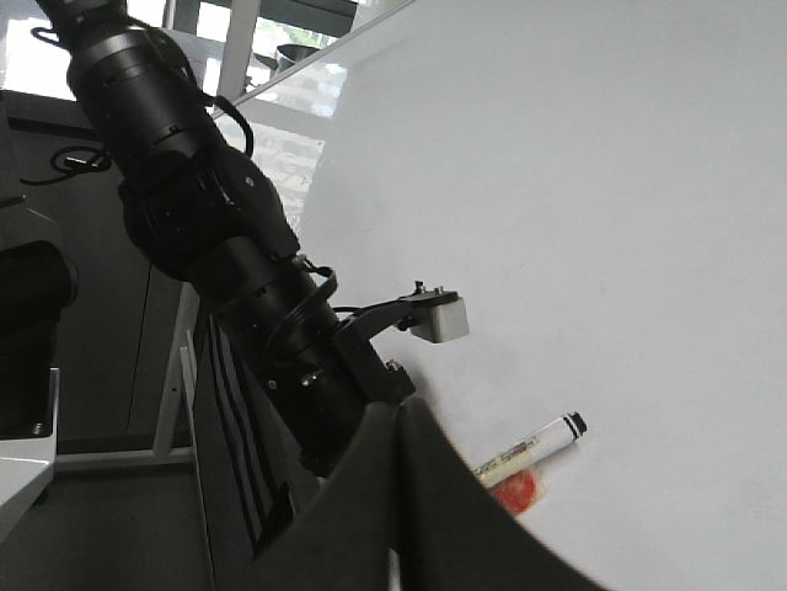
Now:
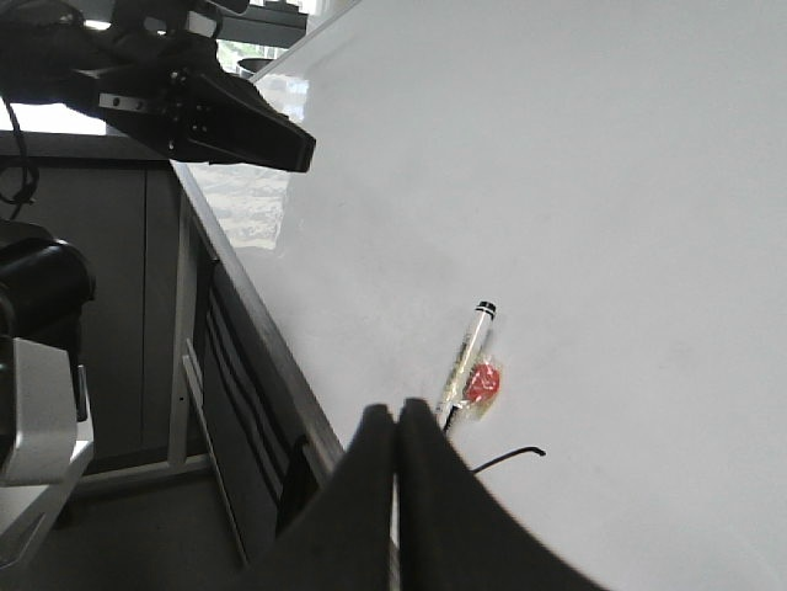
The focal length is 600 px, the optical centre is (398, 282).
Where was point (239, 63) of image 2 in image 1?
[278, 48]
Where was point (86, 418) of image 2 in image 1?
[51, 431]
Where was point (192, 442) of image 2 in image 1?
[180, 434]
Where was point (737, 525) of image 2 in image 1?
out of view
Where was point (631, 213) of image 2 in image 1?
[710, 306]
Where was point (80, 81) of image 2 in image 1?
moved
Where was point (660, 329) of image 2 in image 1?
[737, 463]
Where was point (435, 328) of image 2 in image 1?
[459, 403]
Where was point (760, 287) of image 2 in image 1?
out of view
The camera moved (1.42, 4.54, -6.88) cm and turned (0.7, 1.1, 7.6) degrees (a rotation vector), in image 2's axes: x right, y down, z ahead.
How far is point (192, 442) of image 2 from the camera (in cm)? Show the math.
Same point in image 1: (180, 434)
Lens distortion: small
Without the rotation = (180, 434) rotated by (-0.7, -1.1, -7.6) degrees = (189, 471)
Parallax in y = 471 − 442 = 29 px
Pixels from centre = 471 − 282 = 189 px
Depth = (focal length × move down − pixels from centre × move ahead) ÷ parallax = (600 × 4.54 − 189 × (-6.88)) ÷ 29 = (2724 − (-1300.32)) ÷ 29 = 4024.32 ÷ 29 = 138.8 cm
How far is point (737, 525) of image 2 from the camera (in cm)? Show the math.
Same point in image 1: out of view, so can't triangulate
Depth ≈ 31.5 cm
